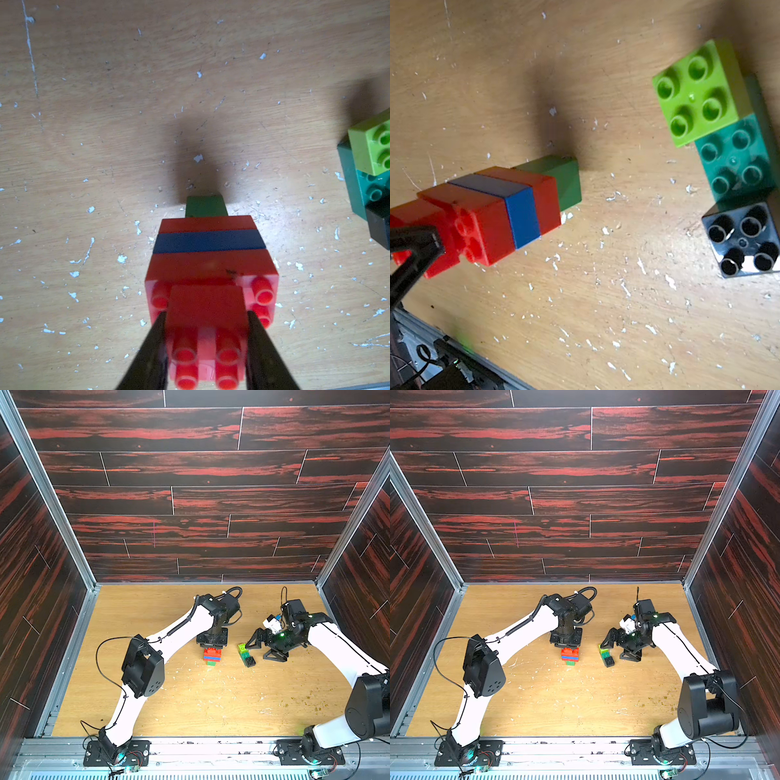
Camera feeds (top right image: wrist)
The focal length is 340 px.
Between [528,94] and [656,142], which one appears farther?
[528,94]

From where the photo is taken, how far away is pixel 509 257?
36.5 centimetres

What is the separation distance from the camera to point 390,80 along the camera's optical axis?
42.0 cm

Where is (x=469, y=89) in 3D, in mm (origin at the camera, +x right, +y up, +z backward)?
(-100, 85, -320)

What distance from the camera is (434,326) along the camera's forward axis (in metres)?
0.624

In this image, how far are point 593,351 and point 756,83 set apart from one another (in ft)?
0.834

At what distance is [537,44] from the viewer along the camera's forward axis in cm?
24.9

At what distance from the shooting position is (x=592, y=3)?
0.689ft

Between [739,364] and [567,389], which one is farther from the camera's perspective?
[567,389]

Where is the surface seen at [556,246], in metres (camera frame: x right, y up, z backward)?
(-0.024, -0.044, -0.303)

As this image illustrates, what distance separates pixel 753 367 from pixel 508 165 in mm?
244

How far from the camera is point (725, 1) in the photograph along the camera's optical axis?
0.161 meters

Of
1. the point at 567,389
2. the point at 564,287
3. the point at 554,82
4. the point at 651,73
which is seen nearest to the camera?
the point at 651,73

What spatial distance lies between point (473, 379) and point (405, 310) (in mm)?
294

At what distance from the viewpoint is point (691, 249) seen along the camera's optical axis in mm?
208

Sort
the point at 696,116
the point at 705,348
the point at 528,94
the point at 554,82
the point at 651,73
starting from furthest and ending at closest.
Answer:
1. the point at 528,94
2. the point at 554,82
3. the point at 705,348
4. the point at 651,73
5. the point at 696,116

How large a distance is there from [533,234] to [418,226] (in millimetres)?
63

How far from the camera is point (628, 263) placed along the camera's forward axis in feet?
0.816

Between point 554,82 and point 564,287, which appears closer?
point 554,82

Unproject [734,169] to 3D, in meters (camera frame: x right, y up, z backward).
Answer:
(0.072, 0.011, -0.157)

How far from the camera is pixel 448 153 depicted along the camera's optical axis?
38.2 cm

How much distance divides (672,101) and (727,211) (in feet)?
0.168

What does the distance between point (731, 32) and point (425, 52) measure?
0.966 ft
